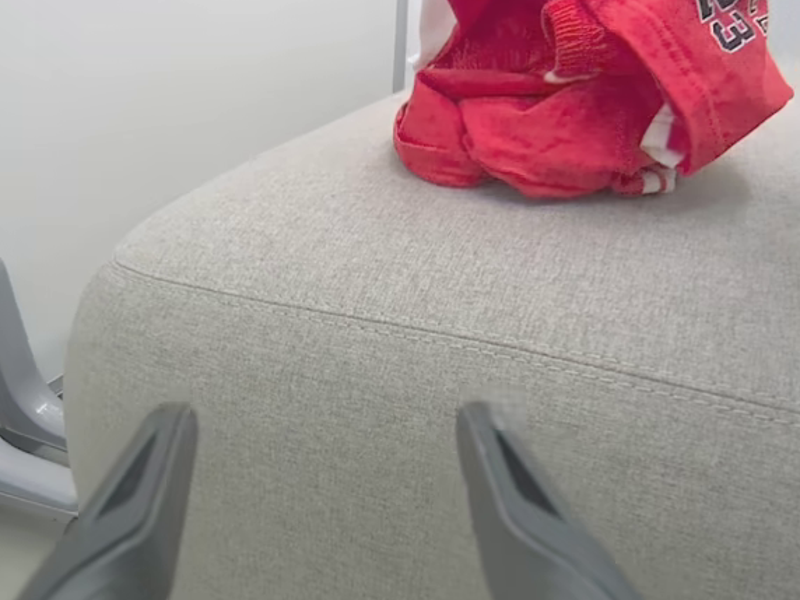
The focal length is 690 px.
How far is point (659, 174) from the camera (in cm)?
34.2
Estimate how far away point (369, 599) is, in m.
0.35
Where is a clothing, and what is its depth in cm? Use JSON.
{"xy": [585, 48], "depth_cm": 31.8}
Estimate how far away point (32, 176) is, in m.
0.66
